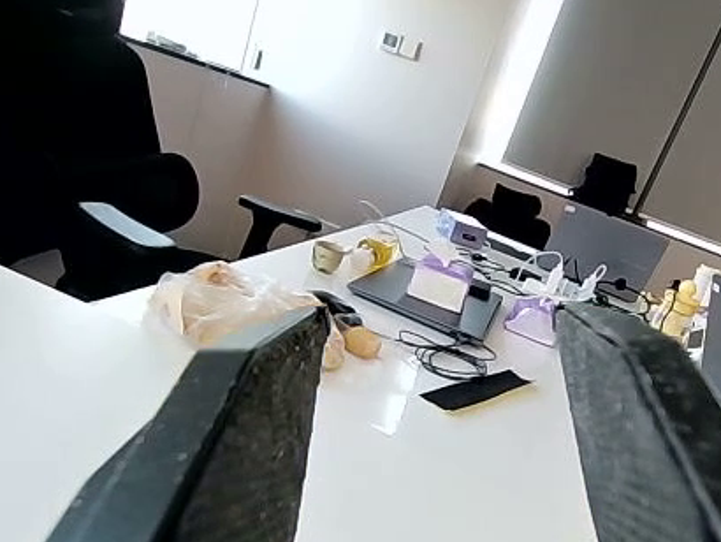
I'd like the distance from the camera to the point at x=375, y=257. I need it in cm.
95.1 cm

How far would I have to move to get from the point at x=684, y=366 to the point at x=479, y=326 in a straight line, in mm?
785 mm

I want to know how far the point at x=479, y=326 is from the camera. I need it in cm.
83.0 cm

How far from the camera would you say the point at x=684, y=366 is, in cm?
6.4 cm

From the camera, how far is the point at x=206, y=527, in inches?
2.4 in

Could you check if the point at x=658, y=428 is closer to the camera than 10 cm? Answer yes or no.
yes

